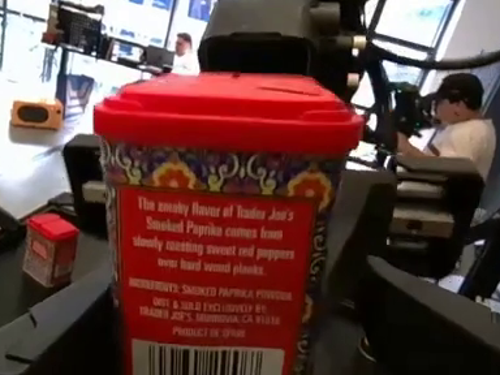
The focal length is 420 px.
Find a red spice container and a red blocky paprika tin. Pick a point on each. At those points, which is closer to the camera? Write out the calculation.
Red spice container: at (52, 233), depth ≈ 60.7 cm
Red blocky paprika tin: at (227, 145), depth ≈ 6.7 cm
Compare the depths: 6.7 < 60.7
Closer: red blocky paprika tin
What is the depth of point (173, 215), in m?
0.072
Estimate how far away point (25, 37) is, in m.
4.088
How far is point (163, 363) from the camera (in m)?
0.082
